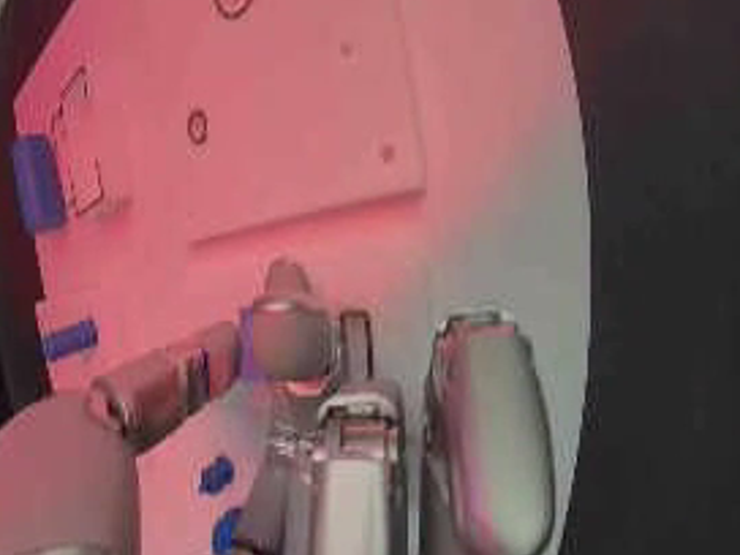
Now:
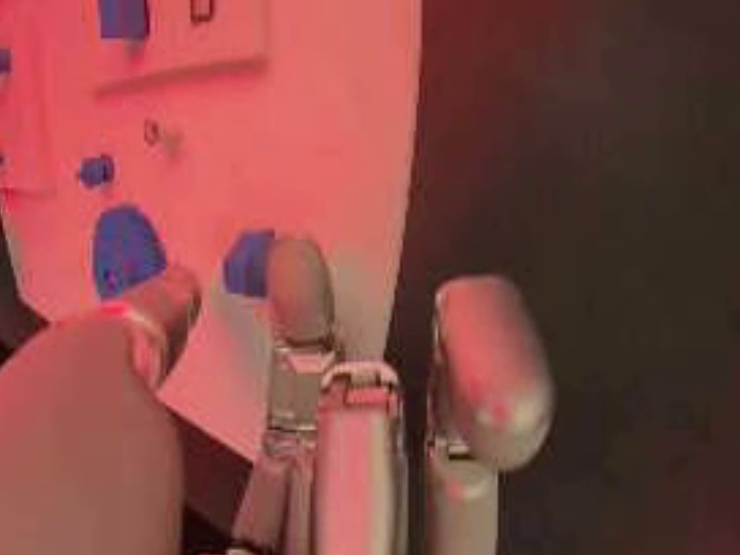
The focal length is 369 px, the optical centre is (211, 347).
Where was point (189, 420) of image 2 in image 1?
out of view
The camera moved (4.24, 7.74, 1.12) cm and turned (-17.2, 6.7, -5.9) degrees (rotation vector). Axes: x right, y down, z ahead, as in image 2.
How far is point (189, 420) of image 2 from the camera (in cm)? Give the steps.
In image 1: out of view, so can't triangulate
Depth ≈ 24.4 cm
